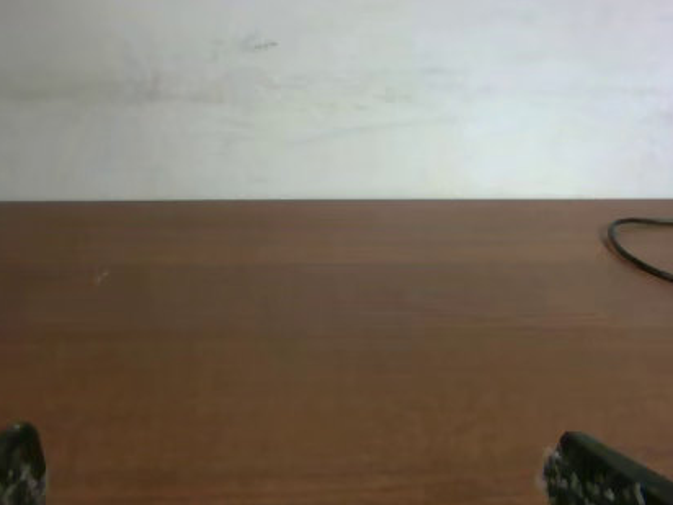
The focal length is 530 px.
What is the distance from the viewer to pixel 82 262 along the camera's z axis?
1.612 ft

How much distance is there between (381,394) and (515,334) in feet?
0.42

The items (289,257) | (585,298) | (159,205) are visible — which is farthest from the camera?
(159,205)

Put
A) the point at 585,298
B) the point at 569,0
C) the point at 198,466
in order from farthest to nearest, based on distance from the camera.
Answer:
the point at 569,0
the point at 585,298
the point at 198,466

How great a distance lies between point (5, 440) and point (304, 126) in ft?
1.78

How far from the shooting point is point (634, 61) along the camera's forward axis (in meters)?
0.58

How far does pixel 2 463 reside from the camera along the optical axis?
0.08 m

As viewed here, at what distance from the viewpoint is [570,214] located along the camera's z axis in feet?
2.00

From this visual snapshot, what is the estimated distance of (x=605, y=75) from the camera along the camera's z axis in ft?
1.92

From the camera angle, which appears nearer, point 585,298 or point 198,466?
point 198,466

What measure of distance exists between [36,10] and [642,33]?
622 mm

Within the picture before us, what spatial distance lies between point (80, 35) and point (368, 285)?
0.39 meters

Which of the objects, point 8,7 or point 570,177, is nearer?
point 8,7

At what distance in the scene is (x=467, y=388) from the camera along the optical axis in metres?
0.36

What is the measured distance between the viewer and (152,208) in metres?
0.60

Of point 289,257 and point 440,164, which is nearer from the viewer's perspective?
point 289,257

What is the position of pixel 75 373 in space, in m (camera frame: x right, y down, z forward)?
(-0.182, 0.084, 0.357)

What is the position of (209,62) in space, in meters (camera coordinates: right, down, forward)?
(-0.134, -0.199, 0.556)

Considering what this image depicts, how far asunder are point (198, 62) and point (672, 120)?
1.726 feet

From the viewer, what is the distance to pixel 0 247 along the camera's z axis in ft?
1.68

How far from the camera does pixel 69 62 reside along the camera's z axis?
54.7cm

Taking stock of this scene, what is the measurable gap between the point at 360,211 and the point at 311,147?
91 millimetres

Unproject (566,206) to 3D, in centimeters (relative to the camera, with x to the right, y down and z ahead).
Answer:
(26.6, -5.3, 63.2)
